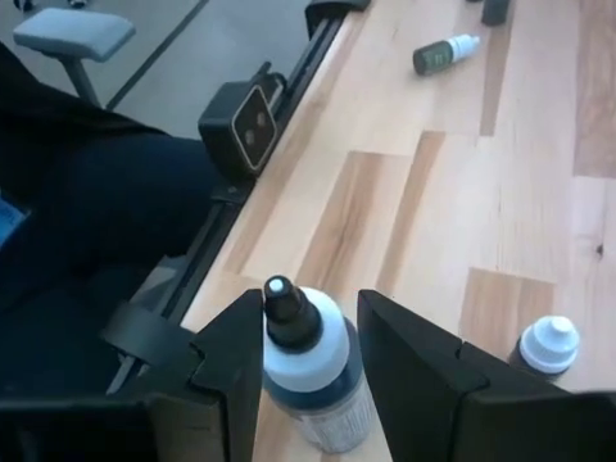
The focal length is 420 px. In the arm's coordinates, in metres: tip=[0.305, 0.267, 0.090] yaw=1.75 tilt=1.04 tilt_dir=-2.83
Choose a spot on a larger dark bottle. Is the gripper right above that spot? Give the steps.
Larger dark bottle: pixel (307, 366)
Where the gripper would land: (310, 304)
Gap right in the picture ≈ -0.004 m
Gap up in the picture ≈ -0.011 m
Picture right, in the arm's axes = (cos(yaw), sin(yaw)) = (cos(1.75), sin(1.75)) = (-0.178, 0.984)
Picture up, in the arm's axes = (-sin(yaw), cos(yaw)) = (-0.984, -0.178)
Move = gap right * picture right + gap up * picture up = -0.004 * (-0.178, 0.984) + (-0.011) * (-0.984, -0.178) = (0.012, -0.002) m
New position = tip + move = (0.305, 0.267) + (0.012, -0.002) = (0.317, 0.265) m
Length of the move = sqrt(0.012^2 + (-0.002)^2) = 0.012 m
Lined up (within 0.02 m)? 0.012 < 0.02, so yes
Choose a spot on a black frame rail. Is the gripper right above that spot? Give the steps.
Black frame rail: pixel (303, 80)
Where the gripper would land: (310, 304)
Gap right in the picture ≈ -0.006 m
Gap up in the picture ≈ 0.264 m
Picture right, in the arm's axes = (cos(yaw), sin(yaw)) = (cos(1.75), sin(1.75)) = (-0.178, 0.984)
Picture up, in the arm's axes = (-sin(yaw), cos(yaw)) = (-0.984, -0.178)
Move = gap right * picture right + gap up * picture up = -0.006 * (-0.178, 0.984) + 0.264 * (-0.984, -0.178) = (-0.259, -0.053) m
New position = tip + move = (0.305, 0.267) + (-0.259, -0.053) = (0.046, 0.214) m
Length of the move = sqrt((-0.259)^2 + (-0.053)^2) = 0.264 m
Lined up (within 0.02 m)? 0.264 >= 0.02, so no
